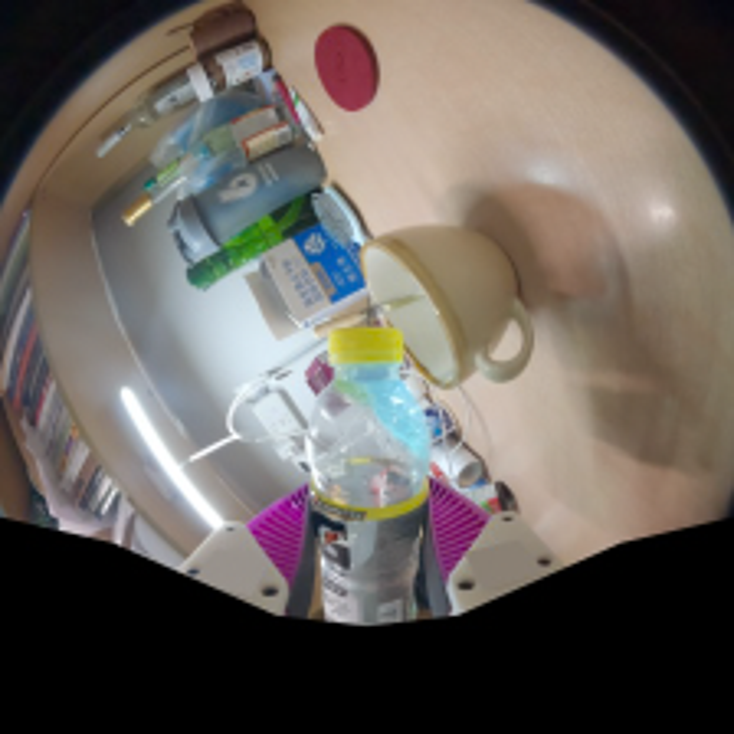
Question: For the point at (227, 293) and the point at (601, 342), which is farther from the camera?
Answer: the point at (227, 293)

Question: Range to the cream ceramic cup seen at (450, 296)? In metres, please. Round it.
Answer: ~0.12 metres

Question: Determine the additional camera distance of the point at (411, 149) over the point at (470, 132). In metres, please. Round it.
Answer: ~0.05 metres

Question: Depth reading at the yellow cap seen at (368, 345)? In metres, please. Round it.
Answer: ~0.11 metres

Question: The point at (555, 322) is how far from the camera? In metres, please. Round it.
Answer: ~0.14 metres

Question: What is the distance between the camera and the point at (371, 509)? In metres, please. Round it.
Answer: ~0.10 metres

Question: Quick one: depth of the point at (489, 470)? In metres, please. Round it.
Answer: ~0.40 metres

